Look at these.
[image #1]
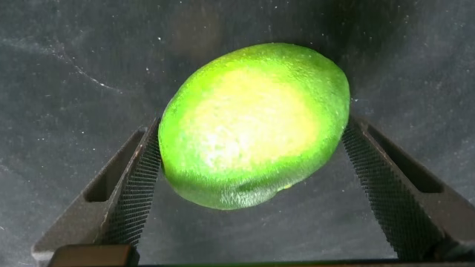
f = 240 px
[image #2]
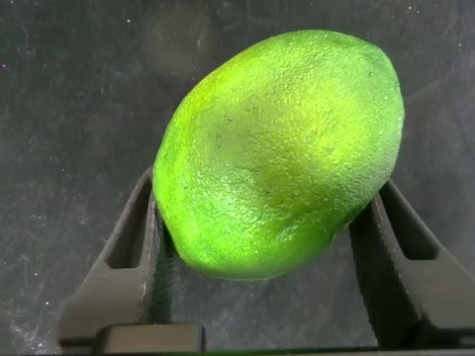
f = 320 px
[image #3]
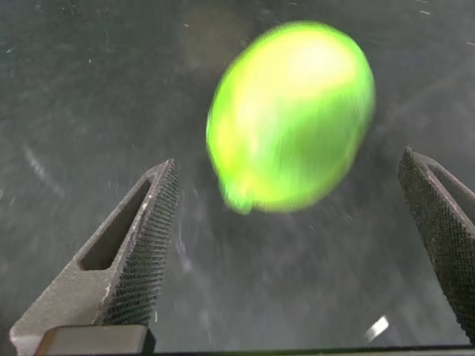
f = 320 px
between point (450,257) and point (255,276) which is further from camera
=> point (255,276)
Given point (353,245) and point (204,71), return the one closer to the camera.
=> point (204,71)
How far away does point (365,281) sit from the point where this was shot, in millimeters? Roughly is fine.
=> about 198 millimetres
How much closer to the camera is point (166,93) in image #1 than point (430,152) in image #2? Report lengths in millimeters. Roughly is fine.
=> 61 millimetres
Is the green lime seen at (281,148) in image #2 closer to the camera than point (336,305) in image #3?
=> yes
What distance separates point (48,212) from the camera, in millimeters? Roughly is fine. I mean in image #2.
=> about 121 millimetres
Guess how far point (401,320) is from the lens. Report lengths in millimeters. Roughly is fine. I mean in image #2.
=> about 66 millimetres
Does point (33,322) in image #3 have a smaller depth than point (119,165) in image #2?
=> yes
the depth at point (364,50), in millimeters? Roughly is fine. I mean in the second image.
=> about 74 millimetres
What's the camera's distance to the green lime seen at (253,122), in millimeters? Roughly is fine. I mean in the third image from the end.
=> about 71 millimetres
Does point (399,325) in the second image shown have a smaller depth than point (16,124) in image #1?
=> yes
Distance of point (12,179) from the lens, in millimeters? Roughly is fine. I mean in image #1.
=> about 153 millimetres
